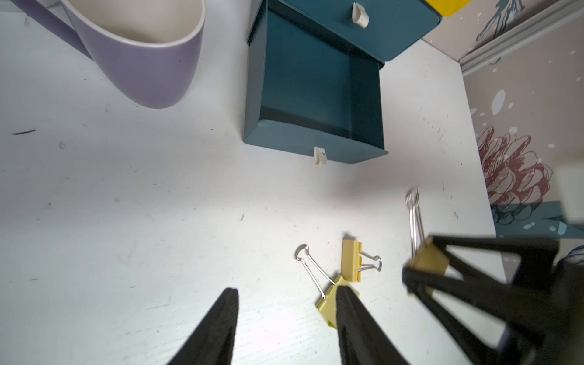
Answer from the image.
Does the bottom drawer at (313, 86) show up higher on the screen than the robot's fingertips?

yes

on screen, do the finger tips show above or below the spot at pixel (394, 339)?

above

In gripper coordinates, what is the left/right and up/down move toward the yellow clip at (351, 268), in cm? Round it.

8 to the right, then 14 down

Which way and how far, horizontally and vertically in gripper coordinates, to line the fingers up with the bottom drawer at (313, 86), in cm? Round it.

4 to the right, then 6 up

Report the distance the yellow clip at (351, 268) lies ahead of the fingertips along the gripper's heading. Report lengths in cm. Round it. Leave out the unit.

13

